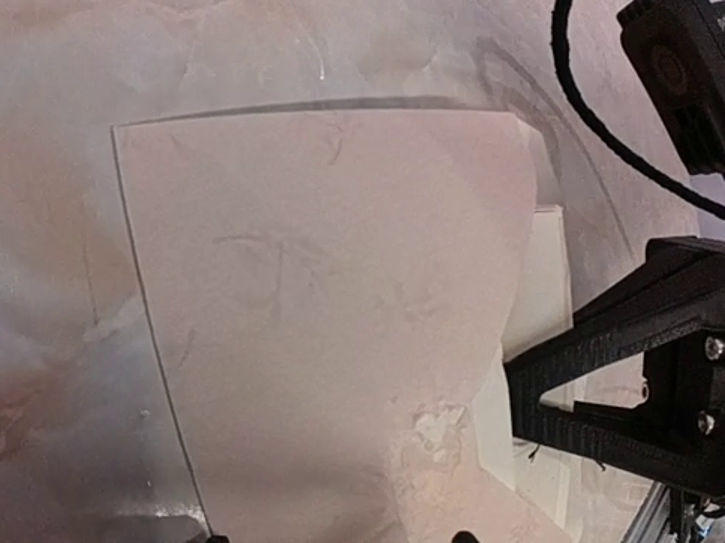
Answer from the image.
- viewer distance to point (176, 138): 10cm
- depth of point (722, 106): 11cm
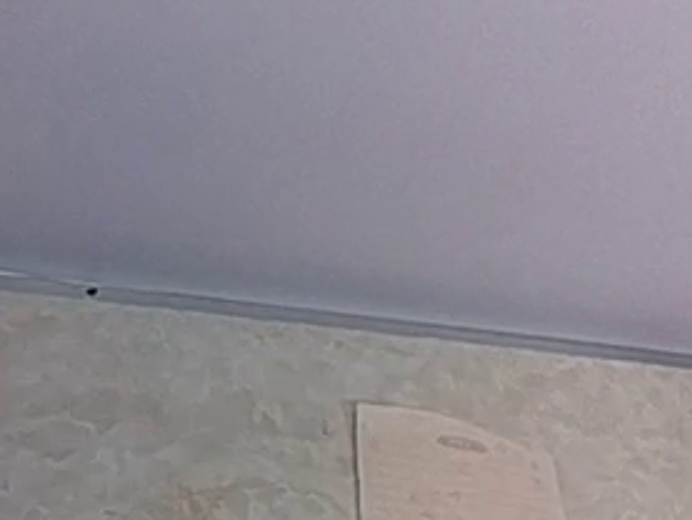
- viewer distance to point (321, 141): 54cm
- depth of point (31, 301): 53cm
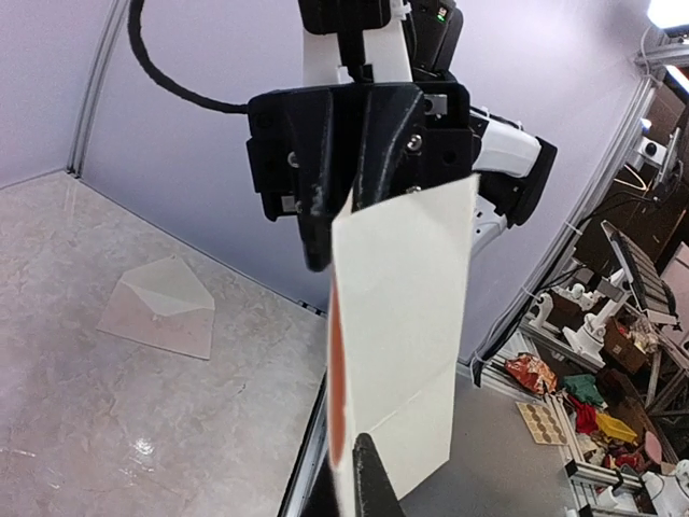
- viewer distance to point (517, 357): 89cm
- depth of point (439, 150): 16cm
